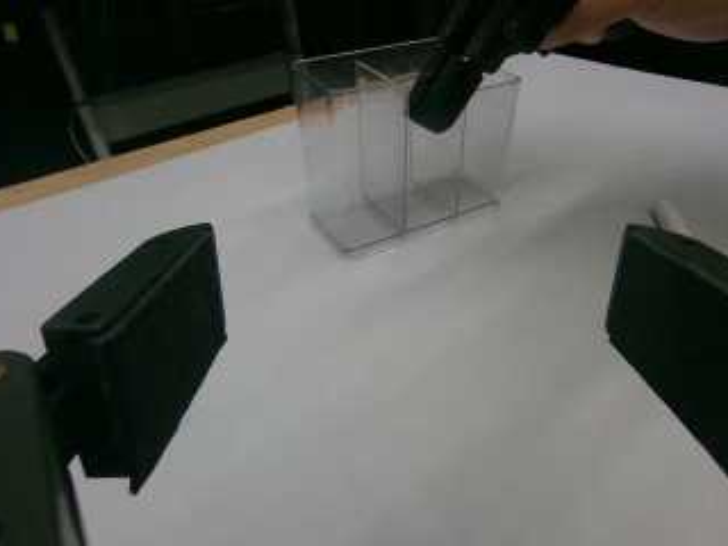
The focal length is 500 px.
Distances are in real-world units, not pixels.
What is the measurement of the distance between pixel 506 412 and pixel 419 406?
0.038 meters

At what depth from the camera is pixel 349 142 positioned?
0.282 metres

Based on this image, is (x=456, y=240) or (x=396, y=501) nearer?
(x=396, y=501)

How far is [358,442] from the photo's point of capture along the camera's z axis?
21.0cm

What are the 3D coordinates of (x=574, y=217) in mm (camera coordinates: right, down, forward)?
(148, -39, 341)

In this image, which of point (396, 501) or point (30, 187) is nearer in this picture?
point (396, 501)

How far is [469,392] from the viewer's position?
0.227 m

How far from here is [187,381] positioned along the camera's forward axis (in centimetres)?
8.7

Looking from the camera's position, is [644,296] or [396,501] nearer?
[644,296]

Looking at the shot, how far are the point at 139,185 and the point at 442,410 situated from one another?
0.333 metres

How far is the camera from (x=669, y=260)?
8.2 centimetres

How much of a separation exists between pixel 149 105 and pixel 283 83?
1.659ft

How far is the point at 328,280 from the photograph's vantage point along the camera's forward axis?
303mm

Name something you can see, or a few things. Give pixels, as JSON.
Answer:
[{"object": "clear organiser", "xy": [378, 160]}]

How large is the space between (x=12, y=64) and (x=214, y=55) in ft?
2.055

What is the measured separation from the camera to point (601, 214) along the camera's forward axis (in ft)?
1.117

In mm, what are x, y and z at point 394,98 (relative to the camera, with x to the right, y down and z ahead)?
(18, -98, 279)

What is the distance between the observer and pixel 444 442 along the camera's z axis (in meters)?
0.207
